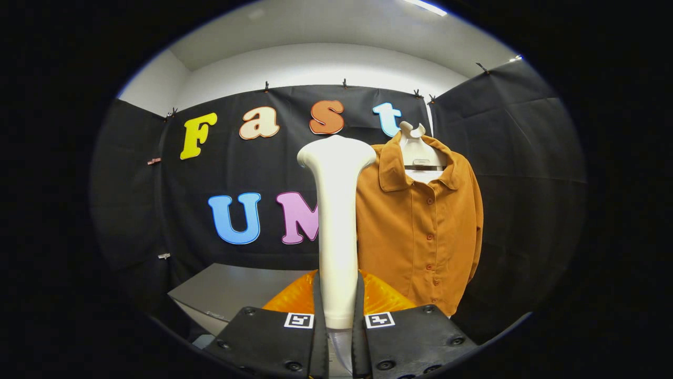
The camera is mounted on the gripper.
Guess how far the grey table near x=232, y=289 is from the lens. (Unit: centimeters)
Roughly 35.3cm from the viewpoint.
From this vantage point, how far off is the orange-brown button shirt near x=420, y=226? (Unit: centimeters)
It's 36.9cm away.
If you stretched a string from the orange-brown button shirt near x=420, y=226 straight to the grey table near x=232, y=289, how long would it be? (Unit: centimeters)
approx 55.2cm
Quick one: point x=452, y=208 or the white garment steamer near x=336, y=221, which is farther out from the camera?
That's point x=452, y=208.
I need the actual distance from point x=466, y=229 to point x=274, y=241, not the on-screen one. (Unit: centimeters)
I get 85.3cm.
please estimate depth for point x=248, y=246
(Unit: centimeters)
Around 80.4cm.
